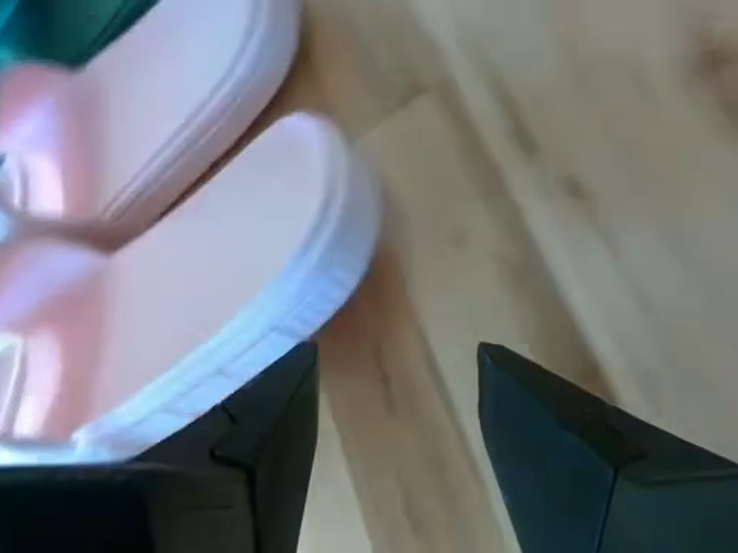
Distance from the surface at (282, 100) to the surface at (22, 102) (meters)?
0.144 meters
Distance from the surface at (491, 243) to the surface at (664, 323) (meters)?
0.053 meters
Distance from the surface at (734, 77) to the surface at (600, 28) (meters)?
0.041 meters
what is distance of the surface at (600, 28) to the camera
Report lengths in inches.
6.1 inches
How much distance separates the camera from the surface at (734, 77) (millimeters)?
134 millimeters
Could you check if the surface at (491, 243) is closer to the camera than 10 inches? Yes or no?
Yes
